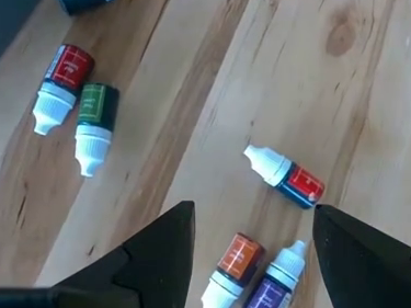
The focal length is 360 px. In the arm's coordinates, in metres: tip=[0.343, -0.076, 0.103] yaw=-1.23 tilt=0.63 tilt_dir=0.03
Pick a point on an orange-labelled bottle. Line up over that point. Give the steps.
Orange-labelled bottle: at (231, 269)
Going straight down, the gripper lands at: (211, 234)
Gap right in the image ~ 0.009 m
Gap up in the image ~ -0.018 m
Image right, in the arm's axes = (cos(yaw), sin(yaw)) = (cos(-1.23), sin(-1.23)) = (0.334, -0.942)
Image up, in the arm's axes = (-sin(yaw), cos(yaw)) = (0.942, 0.334)
Move = gap right * image right + gap up * image up = 0.009 * (0.334, -0.942) + (-0.018) * (0.942, 0.334) = (-0.014, -0.014) m
Target = tip + move = (0.343, -0.076) + (-0.014, -0.014) = (0.329, -0.090) m
Length of the move = sqrt((-0.014)**2 + (-0.014)**2) = 0.01980 m
Already lined up (within 0.02 m)? 0.01980 < 0.02, so yes
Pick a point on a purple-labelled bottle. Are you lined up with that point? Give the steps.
Purple-labelled bottle: at (273, 285)
Going straight down, the gripper lands at: (211, 234)
Gap right in the image ~ 0.031 m
Gap up in the image ~ -0.026 m
Image right, in the arm's axes = (cos(yaw), sin(yaw)) = (cos(-1.23), sin(-1.23)) = (0.334, -0.942)
Image up, in the arm's axes = (-sin(yaw), cos(yaw)) = (0.942, 0.334)
Move = gap right * image right + gap up * image up = 0.031 * (0.334, -0.942) + (-0.026) * (0.942, 0.334) = (-0.014, -0.038) m
Target = tip + move = (0.343, -0.076) + (-0.014, -0.038) = (0.329, -0.114) m
Length of the move = sqrt((-0.014)**2 + (-0.038)**2) = 0.040 m
Lined up (within 0.02 m)? 0.040 >= 0.02, so no
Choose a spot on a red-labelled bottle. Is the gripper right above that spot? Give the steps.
Red-labelled bottle: at (60, 87)
Going straight down, the gripper lands at: (211, 234)
Gap right in the image ~ -0.082 m
Gap up in the image ~ 0.073 m
Image right, in the arm's axes = (cos(yaw), sin(yaw)) = (cos(-1.23), sin(-1.23)) = (0.334, -0.942)
Image up, in the arm's axes = (-sin(yaw), cos(yaw)) = (0.942, 0.334)
Move = gap right * image right + gap up * image up = -0.082 * (0.334, -0.942) + 0.073 * (0.942, 0.334) = (0.041, 0.102) m
Target = tip + move = (0.343, -0.076) + (0.041, 0.102) = (0.384, 0.026) m
Length of the move = sqrt(0.041**2 + 0.102**2) = 0.110 m
Lined up (within 0.02 m)? 0.110 >= 0.02, so no
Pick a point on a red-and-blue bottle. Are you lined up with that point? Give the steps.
Red-and-blue bottle: at (287, 179)
Going straight down, the gripper lands at: (211, 234)
Gap right in the image ~ 0.040 m
Gap up in the image ~ 0.029 m
Image right, in the arm's axes = (cos(yaw), sin(yaw)) = (cos(-1.23), sin(-1.23)) = (0.334, -0.942)
Image up, in the arm's axes = (-sin(yaw), cos(yaw)) = (0.942, 0.334)
Move = gap right * image right + gap up * image up = 0.040 * (0.334, -0.942) + 0.029 * (0.942, 0.334) = (0.041, -0.028) m
Target = tip + move = (0.343, -0.076) + (0.041, -0.028) = (0.384, -0.104) m
Length of the move = sqrt(0.041**2 + (-0.028)**2) = 0.050 m
Lined up (within 0.02 m)? 0.050 >= 0.02, so no
